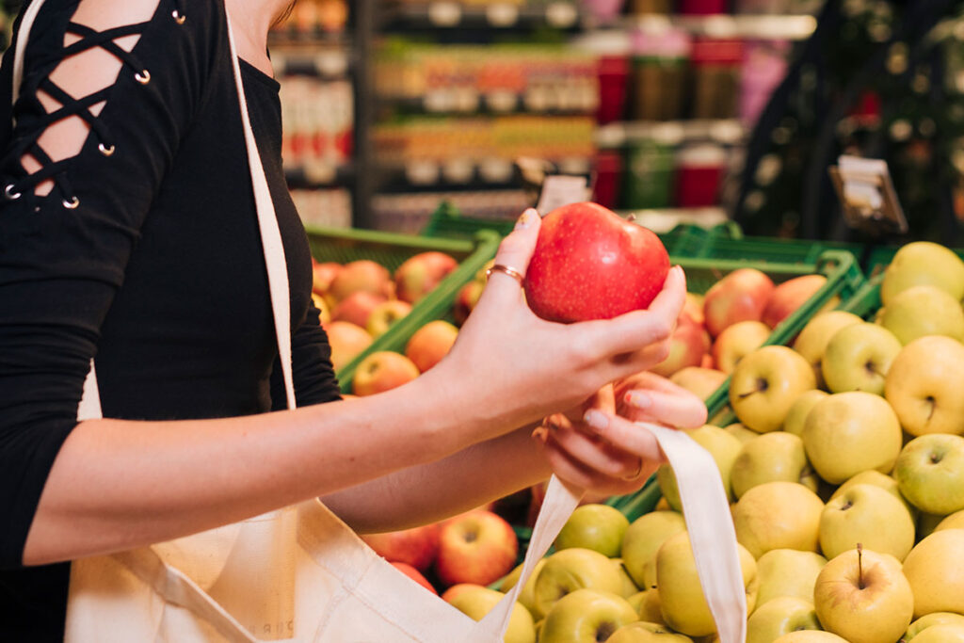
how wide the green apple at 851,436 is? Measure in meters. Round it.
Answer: The green apple at 851,436: about 0.07m.
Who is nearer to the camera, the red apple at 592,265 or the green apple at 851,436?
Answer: I'd say the red apple.
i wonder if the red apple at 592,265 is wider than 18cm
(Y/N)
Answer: N
